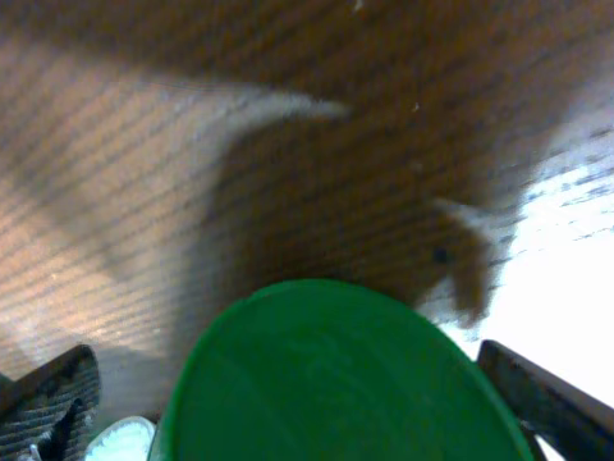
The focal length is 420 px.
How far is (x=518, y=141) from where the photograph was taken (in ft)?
0.228

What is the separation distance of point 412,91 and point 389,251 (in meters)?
0.034

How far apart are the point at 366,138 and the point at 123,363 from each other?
0.110m

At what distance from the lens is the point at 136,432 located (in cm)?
15.7

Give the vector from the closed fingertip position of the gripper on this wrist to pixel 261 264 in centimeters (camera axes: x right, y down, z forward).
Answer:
(-0.4, -2.7, 0.0)

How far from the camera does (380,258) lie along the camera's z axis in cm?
8.9

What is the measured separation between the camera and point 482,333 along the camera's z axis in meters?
0.101

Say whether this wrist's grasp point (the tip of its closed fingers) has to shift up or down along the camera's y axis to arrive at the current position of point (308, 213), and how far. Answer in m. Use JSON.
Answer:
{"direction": "up", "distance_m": 0.038}

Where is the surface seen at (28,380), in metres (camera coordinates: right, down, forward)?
(-0.049, 0.027, 0.070)

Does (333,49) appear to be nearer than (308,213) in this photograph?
Yes

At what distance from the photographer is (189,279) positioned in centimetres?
10.1

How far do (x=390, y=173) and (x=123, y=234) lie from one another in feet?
0.202

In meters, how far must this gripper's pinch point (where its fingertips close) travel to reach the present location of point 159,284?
0.038

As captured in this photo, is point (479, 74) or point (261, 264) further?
point (261, 264)

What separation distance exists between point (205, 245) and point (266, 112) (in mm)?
36

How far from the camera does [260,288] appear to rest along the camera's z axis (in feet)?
0.328

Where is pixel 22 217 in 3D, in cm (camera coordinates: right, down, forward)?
(-6.8, -0.3, 9.4)

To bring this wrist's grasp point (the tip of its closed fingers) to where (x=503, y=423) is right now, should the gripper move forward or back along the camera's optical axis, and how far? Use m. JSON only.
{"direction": "back", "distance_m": 0.020}

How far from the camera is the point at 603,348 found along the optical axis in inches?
3.89

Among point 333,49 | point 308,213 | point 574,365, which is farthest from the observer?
point 574,365

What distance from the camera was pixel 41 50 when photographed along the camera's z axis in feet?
0.222

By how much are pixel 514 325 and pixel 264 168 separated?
0.222ft

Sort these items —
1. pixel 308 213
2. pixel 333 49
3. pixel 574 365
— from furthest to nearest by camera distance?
pixel 574 365 → pixel 308 213 → pixel 333 49

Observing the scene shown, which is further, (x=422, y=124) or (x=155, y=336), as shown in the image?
(x=155, y=336)

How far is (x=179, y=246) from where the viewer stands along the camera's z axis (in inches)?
3.71

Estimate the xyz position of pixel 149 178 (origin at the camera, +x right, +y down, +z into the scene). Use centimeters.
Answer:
(-3.2, -1.1, 8.3)
